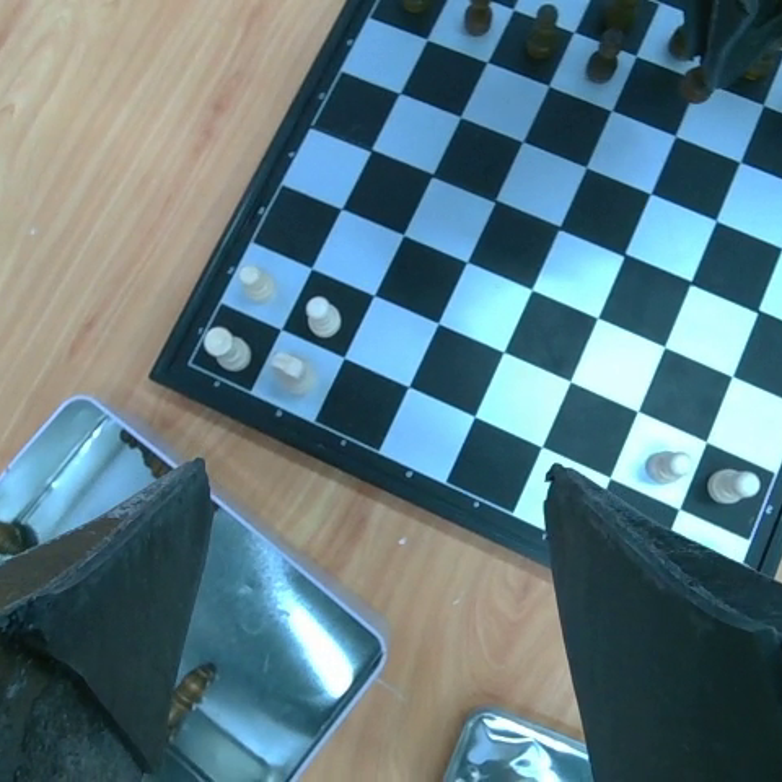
Along the gripper's axis, how far is the small metal tray at 287,636 ahead of the jaws in millimeters? Just the number. Answer: 49
Could you estimate how far the small metal tin at 507,750 is from the camera in millimeters? Just the number. Answer: 337
Align with the small metal tray at 287,636: left or right? Answer: left
